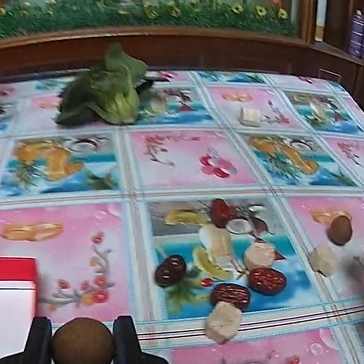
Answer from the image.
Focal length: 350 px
is the round brown fruit at <83, 348> behind the surface at <50, 21> depth-wise
A) No B) Yes
-> A
Say how far the round brown fruit at <83, 348> is from the surface at <286, 29>.
A) 1.6 m B) 0.8 m
-> A
What is the distance between the surface at <50, 21> and the surface at <309, 68>, measured point to point?
A) 1.8 m B) 3.1 m C) 1.1 m
-> C
depth of the surface at <6, 241>
A) 0.3 m B) 0.1 m C) 0.2 m
-> A
Tell me: the surface at <309, 68> or the surface at <174, 127>, which is nearer the camera?
A) the surface at <174, 127> B) the surface at <309, 68>
-> A
Distance from the surface at <6, 241> to the surface at <273, 50>?
A) 1.4 m B) 2.2 m
-> A
What is the depth value of the surface at <286, 29>?
A) 0.9 m B) 1.4 m C) 0.6 m
-> B
